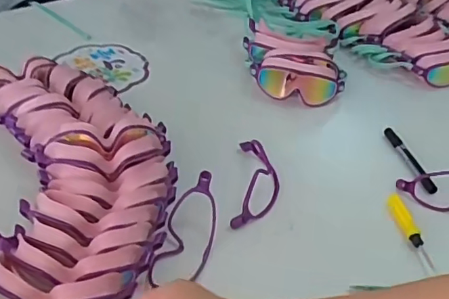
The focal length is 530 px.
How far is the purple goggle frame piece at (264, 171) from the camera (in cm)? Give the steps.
Opposite edges: (255, 139), (245, 225)
True size ≈ 11.4 cm
Size in the image = √((255 - 245)² + (225 - 139)²) = 87 px
Distance = focal length × true size / size in the image = 530 × 11.4 / 87 = 69.4 cm
